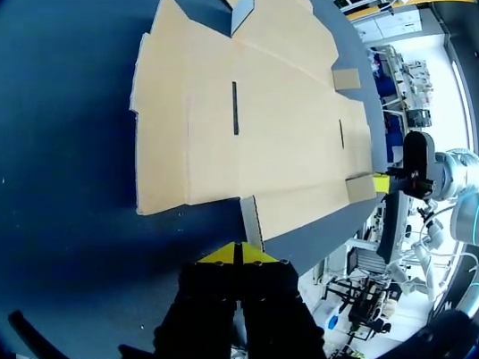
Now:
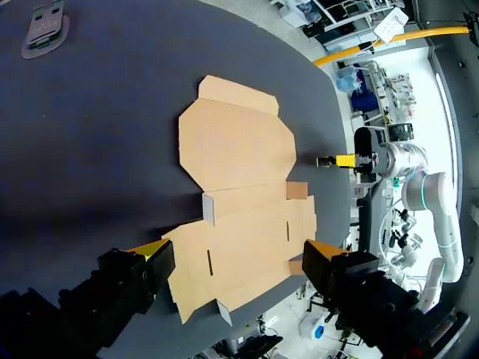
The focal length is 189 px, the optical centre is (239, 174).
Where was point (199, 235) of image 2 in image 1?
[220, 51]
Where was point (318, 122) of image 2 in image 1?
[351, 47]
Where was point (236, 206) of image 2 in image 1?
[277, 51]
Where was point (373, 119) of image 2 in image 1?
[391, 103]
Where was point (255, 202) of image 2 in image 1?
[301, 62]
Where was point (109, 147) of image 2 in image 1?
out of view
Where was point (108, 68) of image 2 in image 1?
out of view
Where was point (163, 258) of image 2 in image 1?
on the gripper
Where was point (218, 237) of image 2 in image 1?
[253, 74]
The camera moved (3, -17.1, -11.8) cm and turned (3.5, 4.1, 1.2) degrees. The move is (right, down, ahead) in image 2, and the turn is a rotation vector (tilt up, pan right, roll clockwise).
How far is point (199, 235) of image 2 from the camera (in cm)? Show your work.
Same point in image 1: (220, 51)
Lens distortion: too large to triangulate
Estimated depth ≈ 24.9 cm
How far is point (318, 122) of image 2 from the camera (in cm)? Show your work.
Same point in image 1: (351, 47)
Lens distortion: too large to triangulate
Estimated depth ≈ 51.7 cm
